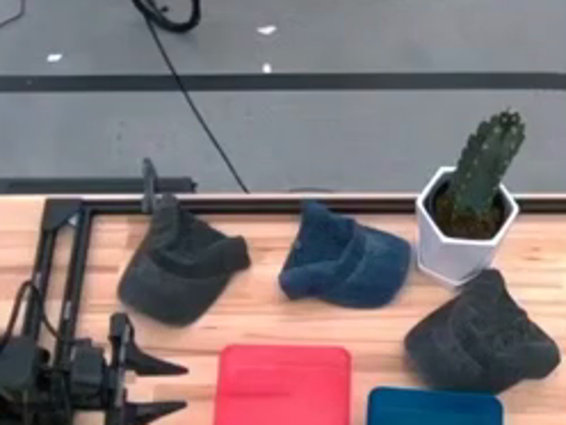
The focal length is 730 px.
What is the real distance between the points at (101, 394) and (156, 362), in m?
0.074
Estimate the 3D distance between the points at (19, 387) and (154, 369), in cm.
15.5
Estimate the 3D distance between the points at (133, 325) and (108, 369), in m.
0.069
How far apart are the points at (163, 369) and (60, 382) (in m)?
0.118
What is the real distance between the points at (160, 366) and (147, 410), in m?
0.056
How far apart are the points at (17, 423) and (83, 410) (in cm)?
11.8
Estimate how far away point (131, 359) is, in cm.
87.0
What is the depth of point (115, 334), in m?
0.878
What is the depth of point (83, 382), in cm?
80.2
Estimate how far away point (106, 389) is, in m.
0.875
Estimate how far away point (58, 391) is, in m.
0.849
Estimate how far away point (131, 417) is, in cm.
84.6
